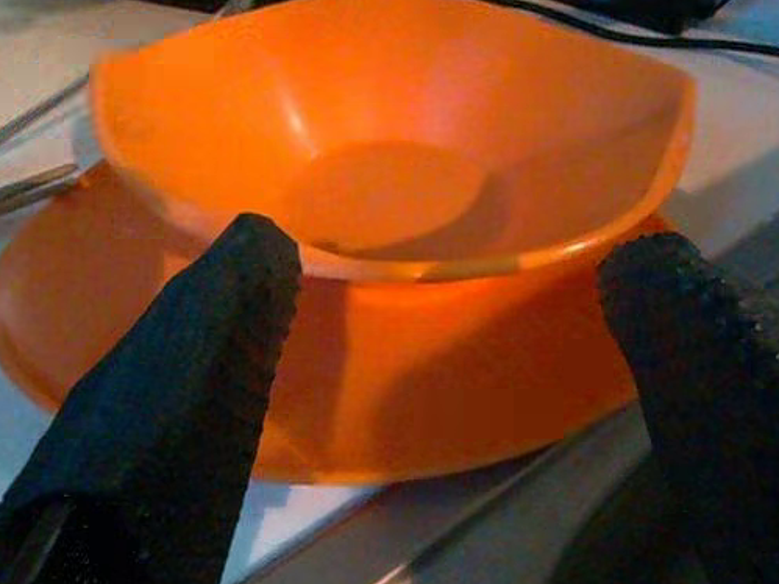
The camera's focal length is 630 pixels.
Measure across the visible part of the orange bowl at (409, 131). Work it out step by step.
True size ≈ 17.6 cm
Edge pixels: (97, 131), (690, 131)
Apparent size = 690 - 97 = 593 px
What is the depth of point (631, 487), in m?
0.166
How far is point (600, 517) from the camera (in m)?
0.159
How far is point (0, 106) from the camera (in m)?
0.318
